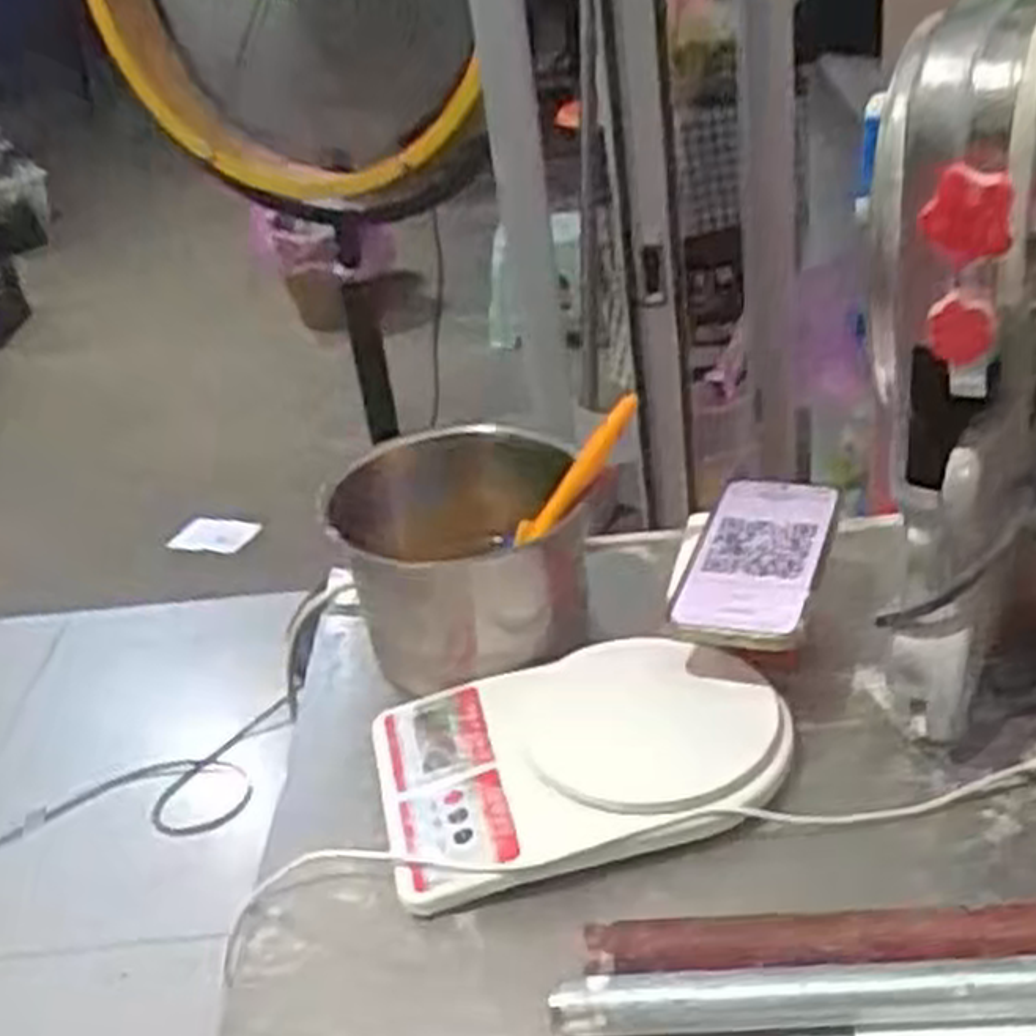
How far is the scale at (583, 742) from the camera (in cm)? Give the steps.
Endpoints: (385, 827), (791, 714)
Real span ~ 22.8 cm
Span in the image = sqrt((791 - 385)**2 + (827 - 714)**2) = 421 px
Focal length ~ 1260 px
Depth = focal length * real span / span in the image = 1260 * 22.8 / 421 = 68.2 cm
